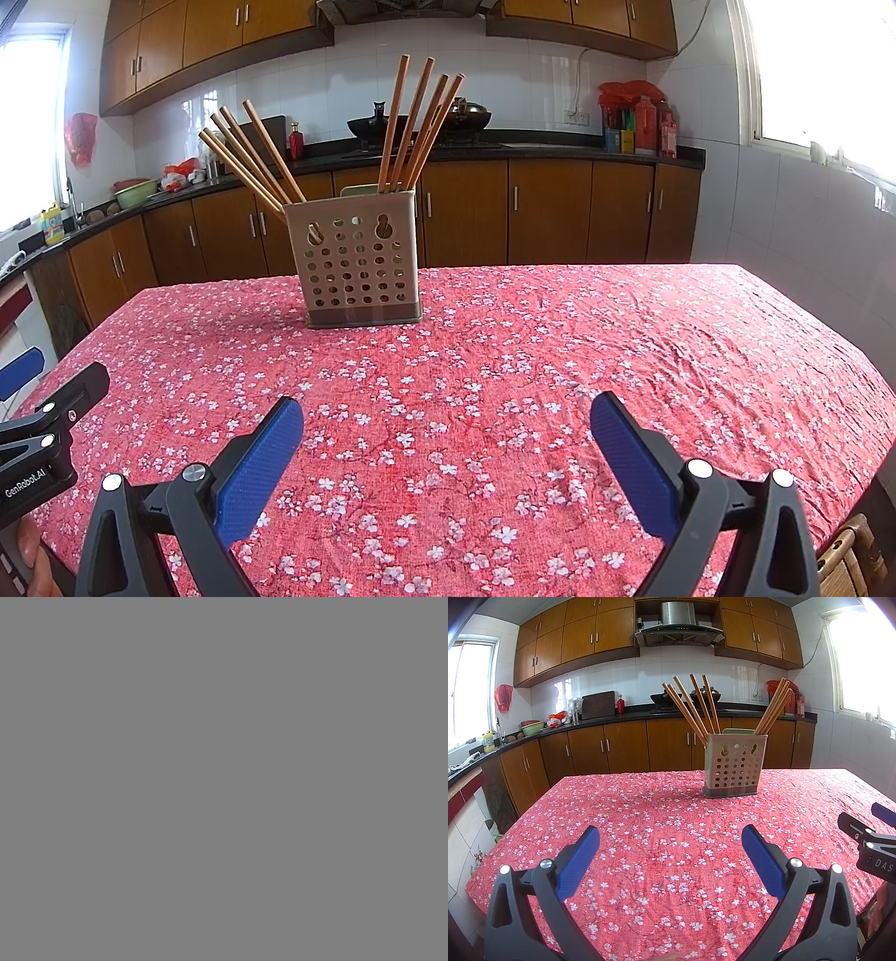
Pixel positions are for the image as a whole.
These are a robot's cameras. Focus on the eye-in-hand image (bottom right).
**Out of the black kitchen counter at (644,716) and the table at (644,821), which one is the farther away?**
black kitchen counter

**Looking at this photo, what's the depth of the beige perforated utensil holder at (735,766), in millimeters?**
351

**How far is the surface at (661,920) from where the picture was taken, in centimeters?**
14.1

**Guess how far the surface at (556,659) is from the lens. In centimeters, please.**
120.6

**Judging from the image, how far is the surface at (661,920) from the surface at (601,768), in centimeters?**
156.5

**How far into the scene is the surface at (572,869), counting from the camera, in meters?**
0.068

